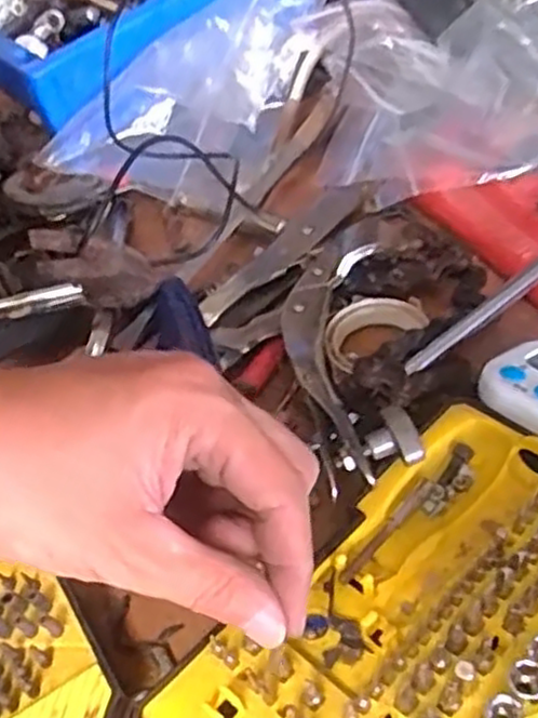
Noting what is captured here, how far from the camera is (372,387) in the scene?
1.090ft

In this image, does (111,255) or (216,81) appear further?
(216,81)

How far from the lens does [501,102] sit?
0.445 meters

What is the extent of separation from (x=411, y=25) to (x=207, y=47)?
0.473 feet

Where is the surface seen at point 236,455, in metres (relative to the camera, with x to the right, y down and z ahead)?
(-0.009, 0.028, 0.213)

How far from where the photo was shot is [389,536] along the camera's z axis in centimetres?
30.0

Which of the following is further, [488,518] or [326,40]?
[326,40]

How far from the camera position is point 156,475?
20.9 centimetres

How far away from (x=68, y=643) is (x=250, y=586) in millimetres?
106

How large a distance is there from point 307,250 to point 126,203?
0.489 feet

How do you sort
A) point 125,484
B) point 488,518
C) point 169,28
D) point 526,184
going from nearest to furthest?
point 125,484 → point 488,518 → point 526,184 → point 169,28

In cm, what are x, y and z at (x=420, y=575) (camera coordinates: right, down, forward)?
(5.7, 8.2, 27.7)

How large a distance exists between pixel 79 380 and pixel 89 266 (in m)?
0.151

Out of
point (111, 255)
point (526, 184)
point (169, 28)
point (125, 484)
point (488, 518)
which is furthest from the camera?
point (169, 28)

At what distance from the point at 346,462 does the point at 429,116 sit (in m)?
0.273

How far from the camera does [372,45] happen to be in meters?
0.526

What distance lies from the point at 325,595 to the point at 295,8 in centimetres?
40.2

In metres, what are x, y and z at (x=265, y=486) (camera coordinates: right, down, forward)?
(-0.001, 0.037, 0.216)

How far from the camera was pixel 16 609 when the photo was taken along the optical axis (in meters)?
0.287

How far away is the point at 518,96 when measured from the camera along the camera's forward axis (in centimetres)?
43.7

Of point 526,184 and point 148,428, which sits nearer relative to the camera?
point 148,428

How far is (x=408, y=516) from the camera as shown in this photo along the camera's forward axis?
305 millimetres

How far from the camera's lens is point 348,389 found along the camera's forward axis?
1.108 ft
